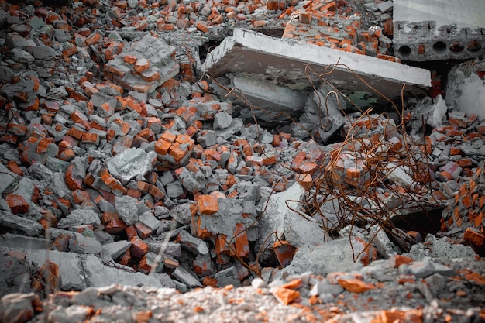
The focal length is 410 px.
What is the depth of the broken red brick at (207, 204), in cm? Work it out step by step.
Edge pixels: (196, 204), (218, 204)
Real size ≈ 21.0 cm
Size in pixels = 218 - 196 = 22 px
Distance from the camera = focal length × real size / size in pixels = 410 × 21.0 / 22 = 391.4 cm
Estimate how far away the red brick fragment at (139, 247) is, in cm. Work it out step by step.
Edge pixels: (139, 237), (139, 258)
Real size ≈ 19.3 cm
Size in pixels = 258 - 237 = 21 px
Distance from the camera = focal length × real size / size in pixels = 410 × 19.3 / 21 = 376.8 cm
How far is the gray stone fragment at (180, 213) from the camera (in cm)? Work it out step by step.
Edge pixels: (184, 203), (184, 224)
Real size ≈ 21.9 cm
Size in pixels = 224 - 203 = 21 px
Distance from the camera = focal length × real size / size in pixels = 410 × 21.9 / 21 = 427.6 cm
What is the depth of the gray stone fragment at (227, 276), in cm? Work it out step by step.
Edge pixels: (214, 276), (238, 276)
Real size ≈ 22.1 cm
Size in pixels = 238 - 214 = 24 px
Distance from the camera = focal length × real size / size in pixels = 410 × 22.1 / 24 = 377.5 cm
